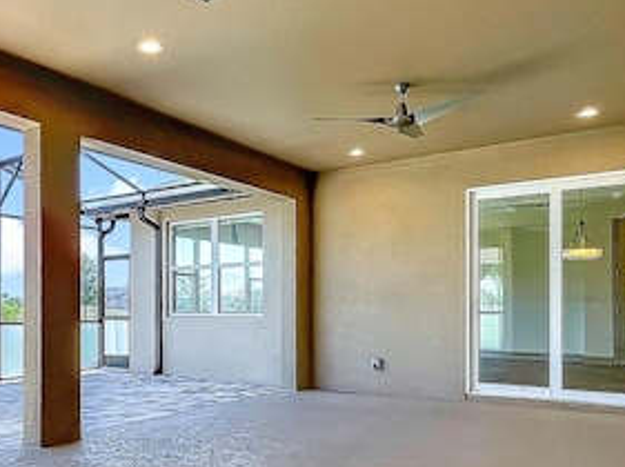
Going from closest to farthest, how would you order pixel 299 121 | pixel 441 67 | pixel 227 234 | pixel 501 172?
pixel 441 67, pixel 299 121, pixel 501 172, pixel 227 234

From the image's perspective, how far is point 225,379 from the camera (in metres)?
8.61

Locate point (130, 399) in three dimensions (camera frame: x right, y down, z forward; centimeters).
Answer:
(-215, 195, 657)

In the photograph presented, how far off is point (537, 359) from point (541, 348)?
5.4 inches

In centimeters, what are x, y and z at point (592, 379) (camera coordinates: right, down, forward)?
(285, 161, 704)

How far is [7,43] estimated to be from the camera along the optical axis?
3973 mm

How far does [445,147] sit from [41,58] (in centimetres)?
454

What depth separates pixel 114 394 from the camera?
6.88 m

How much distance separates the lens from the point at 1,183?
8490mm

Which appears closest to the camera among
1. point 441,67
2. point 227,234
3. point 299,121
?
point 441,67

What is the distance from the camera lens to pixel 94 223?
33.0 feet

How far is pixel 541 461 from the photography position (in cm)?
439

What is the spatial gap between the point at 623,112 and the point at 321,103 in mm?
2819

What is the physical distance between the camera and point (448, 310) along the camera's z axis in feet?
23.8

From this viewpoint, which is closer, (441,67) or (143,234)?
(441,67)

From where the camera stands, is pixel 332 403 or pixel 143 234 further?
pixel 143 234

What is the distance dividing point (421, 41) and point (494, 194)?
3252mm

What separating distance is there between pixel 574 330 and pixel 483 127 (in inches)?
93.6

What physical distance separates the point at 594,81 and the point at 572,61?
1.88 feet

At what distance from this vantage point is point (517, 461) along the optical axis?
4.36m

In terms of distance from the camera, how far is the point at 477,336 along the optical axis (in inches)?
286

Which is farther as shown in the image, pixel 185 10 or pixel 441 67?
pixel 441 67

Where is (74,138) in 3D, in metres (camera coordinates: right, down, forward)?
(-1.93, -0.76, 4.66)
